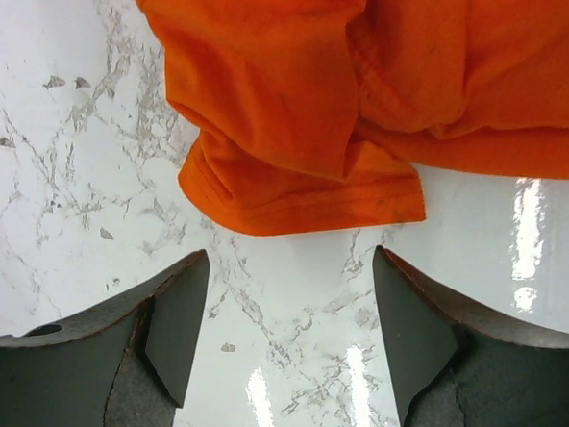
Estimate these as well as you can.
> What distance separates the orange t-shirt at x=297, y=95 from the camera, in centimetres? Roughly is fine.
Roughly 14 centimetres from the viewpoint.
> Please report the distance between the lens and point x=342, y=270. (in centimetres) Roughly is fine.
Point x=342, y=270 sits about 19 centimetres away.
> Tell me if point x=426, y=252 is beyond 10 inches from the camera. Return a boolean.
False
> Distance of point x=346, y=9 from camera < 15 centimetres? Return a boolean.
True
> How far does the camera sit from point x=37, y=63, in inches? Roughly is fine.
Roughly 8 inches from the viewpoint.
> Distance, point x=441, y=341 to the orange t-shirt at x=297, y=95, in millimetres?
Somewhere around 96 millimetres.
